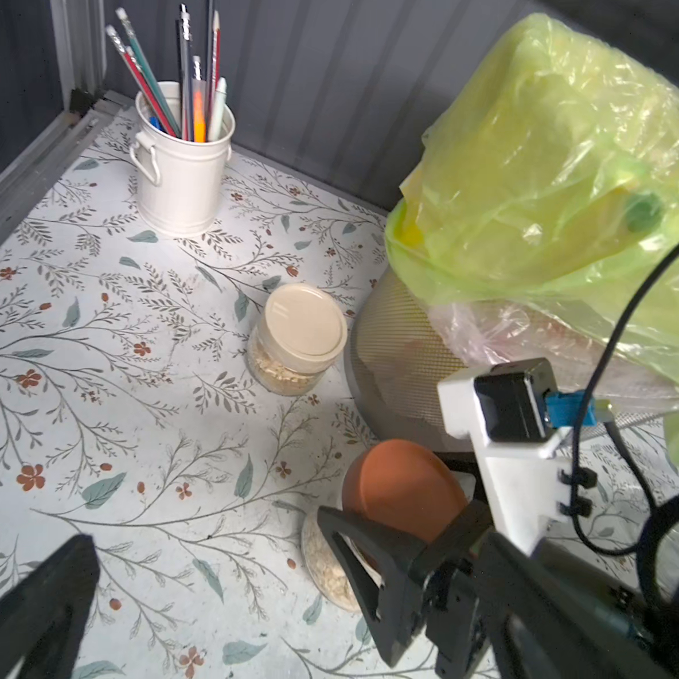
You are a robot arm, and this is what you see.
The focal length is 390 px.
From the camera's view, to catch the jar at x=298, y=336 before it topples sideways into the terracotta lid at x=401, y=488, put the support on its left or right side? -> Right.
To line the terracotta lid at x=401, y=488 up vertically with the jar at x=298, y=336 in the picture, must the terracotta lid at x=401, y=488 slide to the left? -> Yes.
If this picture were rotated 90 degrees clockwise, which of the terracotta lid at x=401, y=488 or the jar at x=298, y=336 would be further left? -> The terracotta lid.
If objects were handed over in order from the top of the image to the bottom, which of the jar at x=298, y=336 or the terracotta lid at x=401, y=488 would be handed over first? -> The jar.
